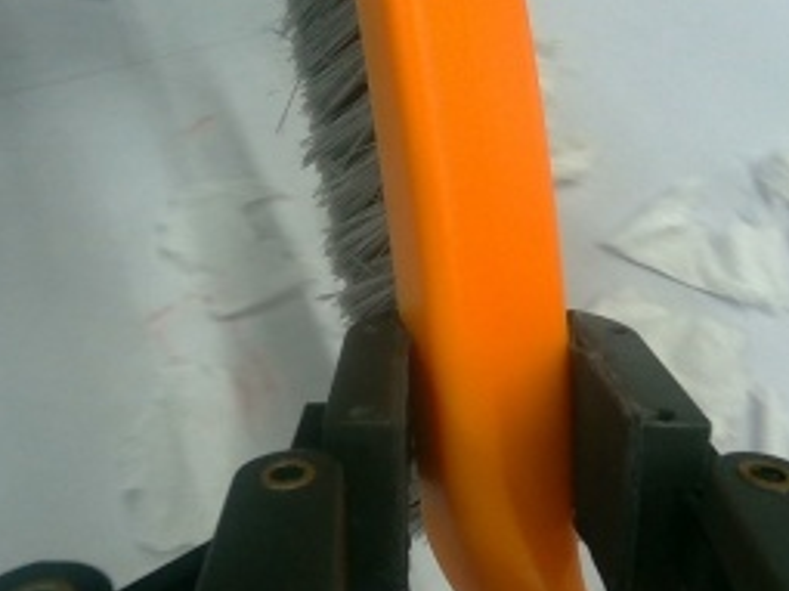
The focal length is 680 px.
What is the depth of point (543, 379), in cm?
9.2
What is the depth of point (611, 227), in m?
0.240
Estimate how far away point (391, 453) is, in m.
0.074
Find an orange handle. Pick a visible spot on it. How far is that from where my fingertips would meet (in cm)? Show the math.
Where the fingertips would meet: at (479, 369), depth ≈ 11.2 cm
Orange handle: at (484, 252), depth ≈ 8.9 cm
Forward = object depth − fingertip depth = 8.9 − 11.2 = -2.3 cm
Right of the fingertips ≈ -0.1 cm
Down from the fingertips ≈ -1.7 cm
Distance = √(forward² + right² + down²) = √((-2.3)² + (-0.1)² + (-1.7)²) = 2.9 cm
